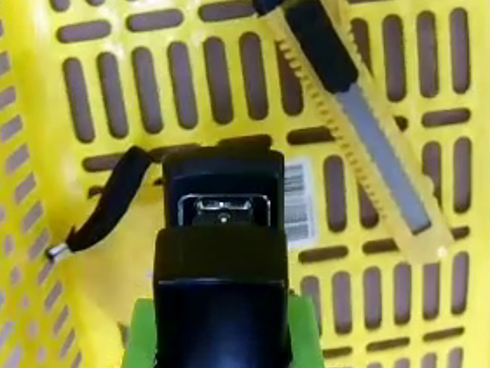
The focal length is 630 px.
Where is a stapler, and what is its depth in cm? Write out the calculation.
Position in the image: (218, 325)
Edge pixels: (158, 342), (290, 337)
Span in the image = √((290 - 158)² + (342 - 337)²) = 132 px
Real span ≈ 2.6 cm
Distance = focal length × real span / span in the image = 630 × 2.6 / 132 = 12.4 cm
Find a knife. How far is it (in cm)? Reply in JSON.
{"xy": [354, 100], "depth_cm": 23.3}
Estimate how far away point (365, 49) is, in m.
0.239
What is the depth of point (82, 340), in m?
0.267
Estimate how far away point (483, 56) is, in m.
0.237
